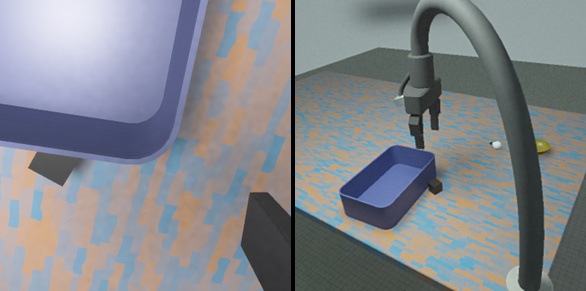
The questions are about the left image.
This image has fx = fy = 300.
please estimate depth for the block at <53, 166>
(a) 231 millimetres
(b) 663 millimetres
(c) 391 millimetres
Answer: (a)
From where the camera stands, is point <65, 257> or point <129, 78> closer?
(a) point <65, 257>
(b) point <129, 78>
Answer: (b)
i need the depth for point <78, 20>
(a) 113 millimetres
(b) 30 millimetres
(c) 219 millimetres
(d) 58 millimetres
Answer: (c)
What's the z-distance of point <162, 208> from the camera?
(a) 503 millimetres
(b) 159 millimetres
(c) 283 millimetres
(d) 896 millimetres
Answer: (c)
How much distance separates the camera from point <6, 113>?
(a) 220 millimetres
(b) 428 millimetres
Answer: (a)
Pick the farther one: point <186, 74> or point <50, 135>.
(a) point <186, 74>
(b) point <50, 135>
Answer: (b)
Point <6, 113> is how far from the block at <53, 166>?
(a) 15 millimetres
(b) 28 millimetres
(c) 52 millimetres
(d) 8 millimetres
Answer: (c)
